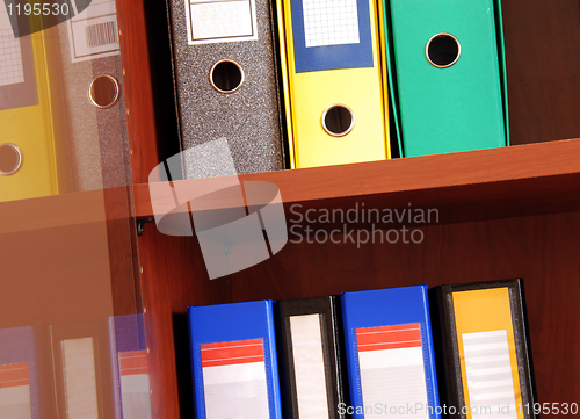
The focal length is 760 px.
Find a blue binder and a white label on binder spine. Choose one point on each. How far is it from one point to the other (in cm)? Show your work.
Blue binder: pixel (390, 353), depth ~ 64.3 cm
White label on binder spine: pixel (234, 380), depth ~ 64.2 cm
Difference across the image ~ 13.3 cm
Depth difference = 64.3 - 64.2 = 0.1 cm
Distance = sqrt(difference across the image**2 + depth difference**2) = sqrt(13.3**2 + 0.1**2) = 13.3 cm
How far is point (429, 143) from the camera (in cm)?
62.9
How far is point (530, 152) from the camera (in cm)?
58.2
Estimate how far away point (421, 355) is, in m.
0.643
